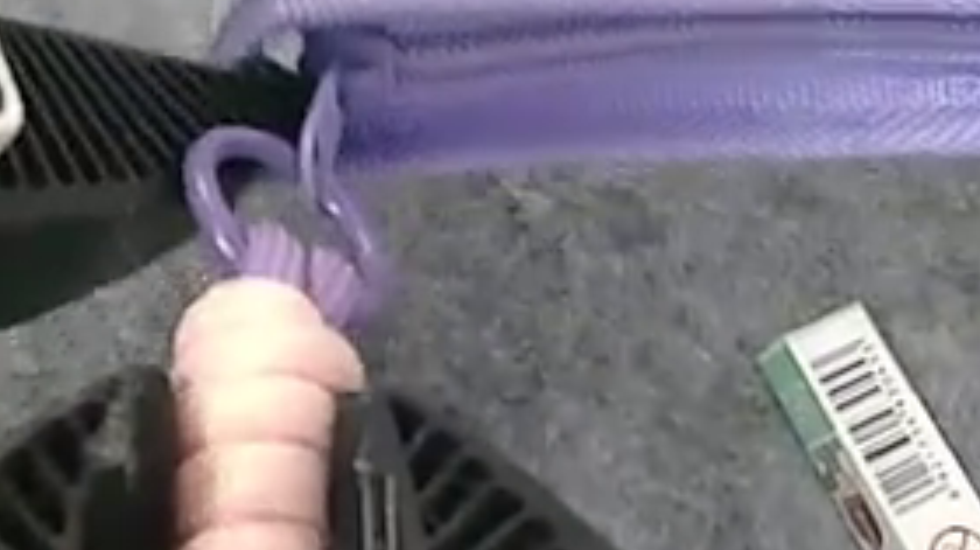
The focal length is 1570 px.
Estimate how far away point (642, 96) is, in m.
0.170
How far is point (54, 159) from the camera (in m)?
0.132
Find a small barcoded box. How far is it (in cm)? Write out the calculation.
Pixel: (904, 481)
Edges: (847, 526), (958, 460)
Span in pixels = sqrt((958 - 847)^2 + (526 - 460)^2) = 129 px
Real span ≈ 2.1 cm
Distance = focal length * real span / span in pixels = 1570 * 2.1 / 129 = 25.6 cm
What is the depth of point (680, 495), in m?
0.267
